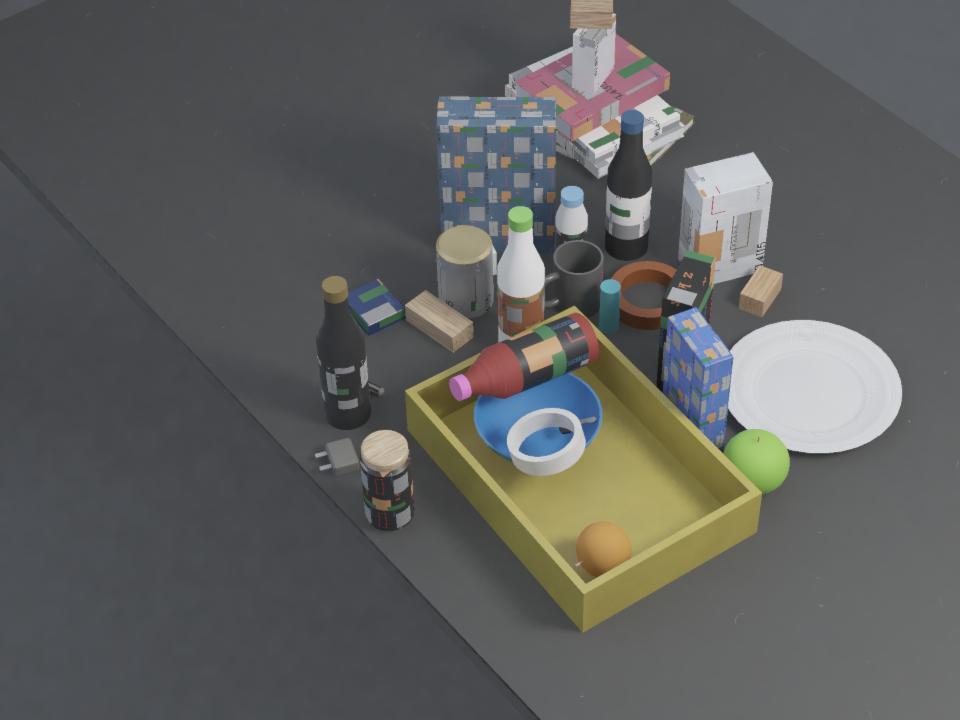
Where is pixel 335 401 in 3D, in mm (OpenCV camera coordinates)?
(-182, 52, 2461)

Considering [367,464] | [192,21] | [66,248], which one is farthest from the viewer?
[66,248]

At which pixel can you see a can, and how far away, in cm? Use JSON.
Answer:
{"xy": [465, 270], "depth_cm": 255.8}

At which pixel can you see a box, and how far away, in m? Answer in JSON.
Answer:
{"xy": [497, 164], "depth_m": 2.597}

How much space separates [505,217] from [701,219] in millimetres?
274

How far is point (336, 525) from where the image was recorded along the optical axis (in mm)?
3333

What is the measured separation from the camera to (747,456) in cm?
236.4

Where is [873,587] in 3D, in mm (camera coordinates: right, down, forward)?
(464, 269, 2313)

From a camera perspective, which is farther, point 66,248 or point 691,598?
point 66,248

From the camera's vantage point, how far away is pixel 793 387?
2.527 metres

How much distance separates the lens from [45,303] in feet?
12.182

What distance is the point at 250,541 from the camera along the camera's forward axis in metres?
3.313

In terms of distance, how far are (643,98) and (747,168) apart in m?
0.312

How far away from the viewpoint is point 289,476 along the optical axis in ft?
11.185

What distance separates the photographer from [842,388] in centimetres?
252.5

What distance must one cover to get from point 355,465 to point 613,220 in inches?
20.14

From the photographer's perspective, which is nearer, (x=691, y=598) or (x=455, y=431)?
(x=691, y=598)

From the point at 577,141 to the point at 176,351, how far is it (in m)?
1.118

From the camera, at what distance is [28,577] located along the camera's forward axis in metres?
3.270
